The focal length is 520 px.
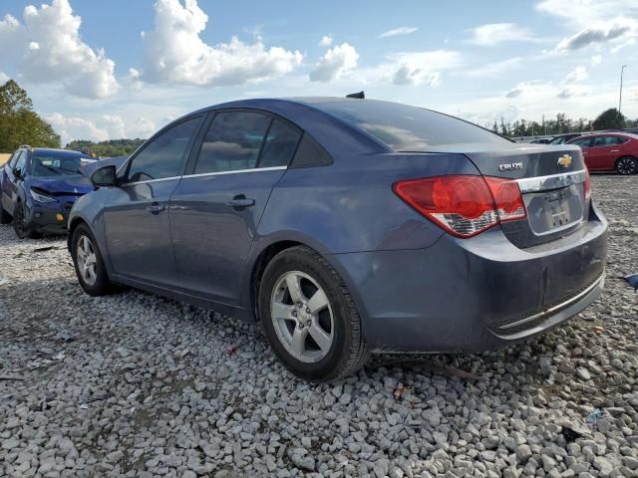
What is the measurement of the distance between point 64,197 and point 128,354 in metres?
6.14

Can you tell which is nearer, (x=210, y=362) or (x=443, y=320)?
(x=443, y=320)

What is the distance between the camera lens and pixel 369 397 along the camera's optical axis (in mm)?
2719

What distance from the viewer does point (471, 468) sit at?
7.03 feet

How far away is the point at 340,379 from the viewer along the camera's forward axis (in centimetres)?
285

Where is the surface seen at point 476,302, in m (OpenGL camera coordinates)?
(0.68, -0.28, -2.26)

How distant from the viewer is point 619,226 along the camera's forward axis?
24.2 feet

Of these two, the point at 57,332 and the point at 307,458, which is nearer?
the point at 307,458

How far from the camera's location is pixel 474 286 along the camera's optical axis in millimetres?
2242

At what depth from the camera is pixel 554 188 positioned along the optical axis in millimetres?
2627

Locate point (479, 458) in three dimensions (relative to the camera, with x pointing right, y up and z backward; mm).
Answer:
(685, -935, -2209)

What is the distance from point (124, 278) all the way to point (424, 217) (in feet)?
9.96

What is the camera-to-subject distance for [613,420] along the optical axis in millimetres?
2389

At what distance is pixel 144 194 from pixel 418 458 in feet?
9.32

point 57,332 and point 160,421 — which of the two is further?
point 57,332

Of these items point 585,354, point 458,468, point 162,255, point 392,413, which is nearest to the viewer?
point 458,468

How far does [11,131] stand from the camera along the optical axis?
179 feet

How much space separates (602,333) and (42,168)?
9.17 metres

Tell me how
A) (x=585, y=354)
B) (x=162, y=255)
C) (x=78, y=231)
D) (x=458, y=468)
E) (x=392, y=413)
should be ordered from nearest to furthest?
(x=458, y=468)
(x=392, y=413)
(x=585, y=354)
(x=162, y=255)
(x=78, y=231)

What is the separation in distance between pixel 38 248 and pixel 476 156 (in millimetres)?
7540

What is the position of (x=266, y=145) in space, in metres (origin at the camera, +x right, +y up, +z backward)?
(-0.31, 0.56, -3.12)

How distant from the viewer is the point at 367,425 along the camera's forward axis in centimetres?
250

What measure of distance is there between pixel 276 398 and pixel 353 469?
72cm
